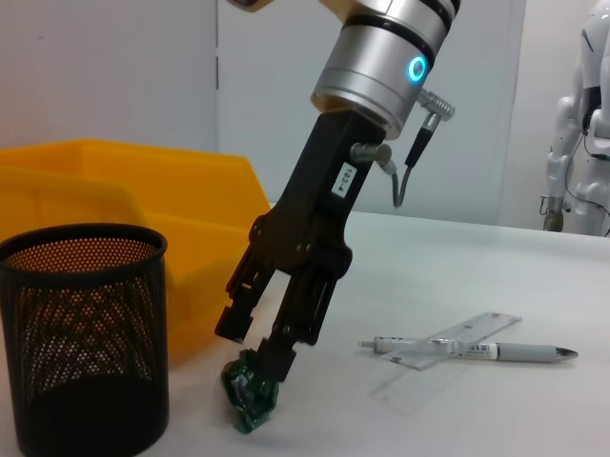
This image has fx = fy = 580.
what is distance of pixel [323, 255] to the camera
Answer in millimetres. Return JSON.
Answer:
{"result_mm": 296}
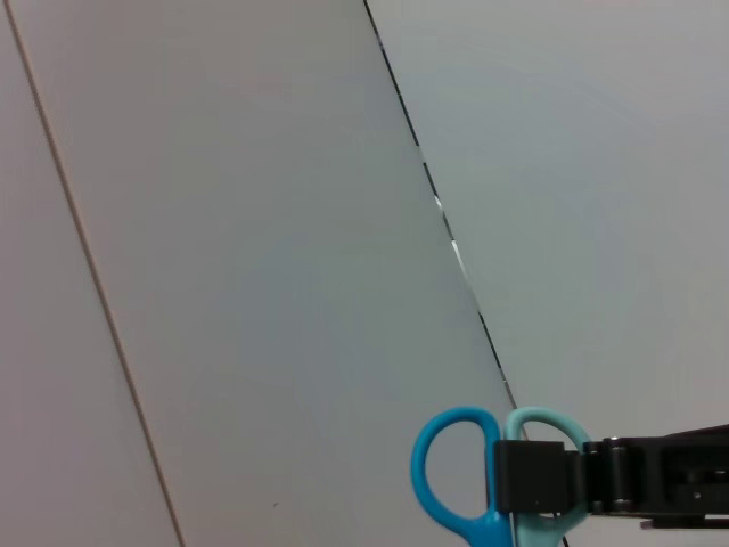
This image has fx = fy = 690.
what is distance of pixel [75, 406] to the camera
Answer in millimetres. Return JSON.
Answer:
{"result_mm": 427}
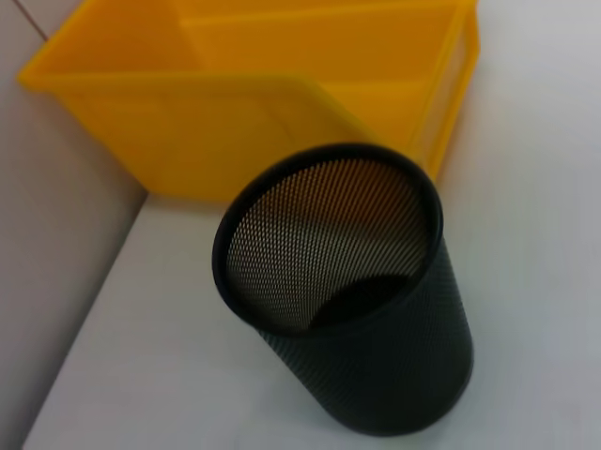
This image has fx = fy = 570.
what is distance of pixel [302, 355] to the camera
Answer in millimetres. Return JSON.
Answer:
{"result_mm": 191}
